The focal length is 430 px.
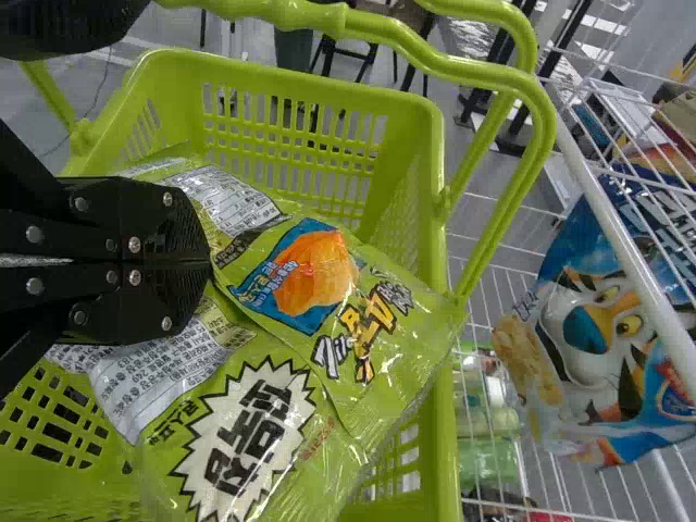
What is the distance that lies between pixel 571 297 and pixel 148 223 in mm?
435

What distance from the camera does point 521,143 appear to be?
237.8 cm

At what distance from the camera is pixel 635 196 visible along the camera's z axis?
418 mm

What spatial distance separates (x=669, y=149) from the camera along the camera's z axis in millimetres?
422

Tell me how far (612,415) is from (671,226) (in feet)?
0.597

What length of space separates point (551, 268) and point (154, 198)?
463 mm

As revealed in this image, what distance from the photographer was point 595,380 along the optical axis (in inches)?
15.94

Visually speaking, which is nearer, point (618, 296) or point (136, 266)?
point (136, 266)

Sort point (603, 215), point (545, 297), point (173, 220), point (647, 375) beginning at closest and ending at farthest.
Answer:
1. point (173, 220)
2. point (603, 215)
3. point (647, 375)
4. point (545, 297)

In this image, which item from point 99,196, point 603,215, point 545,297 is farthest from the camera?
point 545,297

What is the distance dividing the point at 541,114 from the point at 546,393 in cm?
36.7

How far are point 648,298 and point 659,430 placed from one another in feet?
0.717

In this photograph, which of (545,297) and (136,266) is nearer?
(136,266)

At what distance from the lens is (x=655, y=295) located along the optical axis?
9.05 inches

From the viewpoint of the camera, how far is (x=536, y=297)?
0.493 metres

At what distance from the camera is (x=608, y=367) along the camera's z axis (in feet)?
1.308

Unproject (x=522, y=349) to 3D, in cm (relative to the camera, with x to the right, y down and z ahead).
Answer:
(19.7, 10.6, 49.6)

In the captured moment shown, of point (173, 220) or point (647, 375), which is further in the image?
point (647, 375)

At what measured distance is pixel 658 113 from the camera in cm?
44.0

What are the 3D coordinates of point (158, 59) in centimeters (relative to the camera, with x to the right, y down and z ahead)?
(-15.2, -15.6, 33.2)

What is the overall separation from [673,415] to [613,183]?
226mm

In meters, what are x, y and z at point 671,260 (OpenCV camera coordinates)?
(0.286, 0.002, 0.382)

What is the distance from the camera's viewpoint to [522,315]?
0.506m
